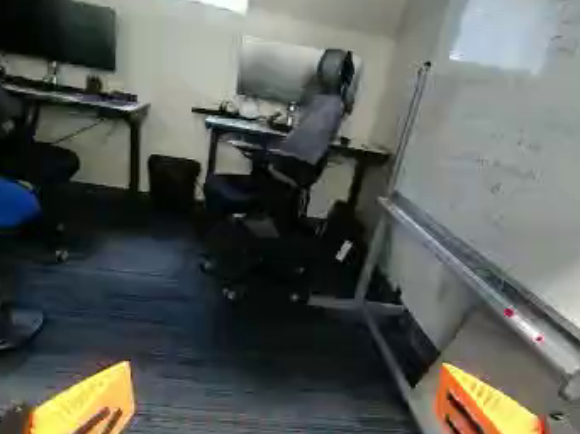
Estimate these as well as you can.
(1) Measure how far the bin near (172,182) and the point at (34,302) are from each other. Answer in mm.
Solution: About 1448mm.
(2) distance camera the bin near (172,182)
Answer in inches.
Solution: The depth is 117.7in.
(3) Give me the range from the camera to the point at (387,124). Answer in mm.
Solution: About 3033mm from the camera.
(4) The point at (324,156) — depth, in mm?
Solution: It's 2099mm away.
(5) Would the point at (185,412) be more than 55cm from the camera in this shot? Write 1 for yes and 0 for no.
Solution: 1
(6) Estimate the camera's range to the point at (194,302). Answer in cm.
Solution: Its depth is about 197.8cm.
